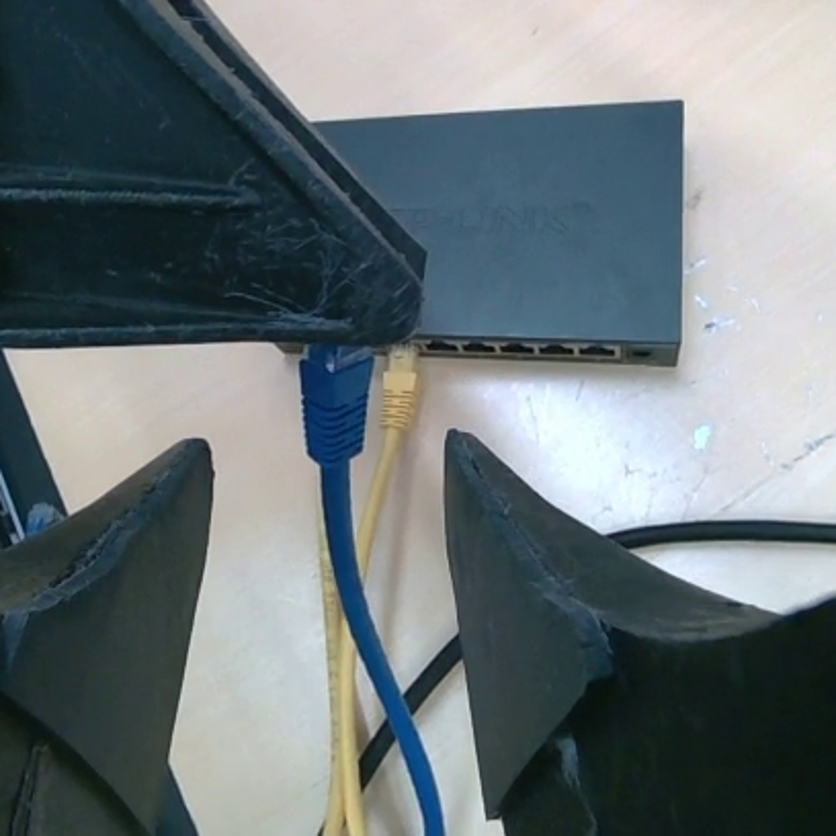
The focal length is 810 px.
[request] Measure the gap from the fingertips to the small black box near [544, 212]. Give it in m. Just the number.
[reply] 0.187
